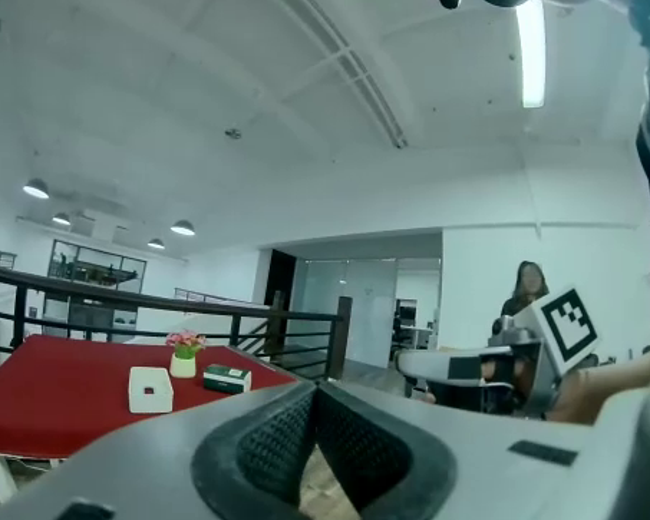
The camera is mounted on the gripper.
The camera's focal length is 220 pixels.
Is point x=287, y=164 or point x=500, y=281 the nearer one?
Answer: point x=500, y=281
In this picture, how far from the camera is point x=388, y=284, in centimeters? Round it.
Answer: 456
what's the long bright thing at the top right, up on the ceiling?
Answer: It's a lit ceiling light.
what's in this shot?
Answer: An office-like space seen past dark gripper fingers, with a red-covered table holding a few small items on the left, a dark railing behind it, and a person near a device with a black-and-white marker on the right.
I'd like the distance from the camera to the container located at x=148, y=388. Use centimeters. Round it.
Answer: 48
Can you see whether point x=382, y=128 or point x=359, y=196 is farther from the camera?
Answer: point x=359, y=196
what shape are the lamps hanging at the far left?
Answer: dome-shaped
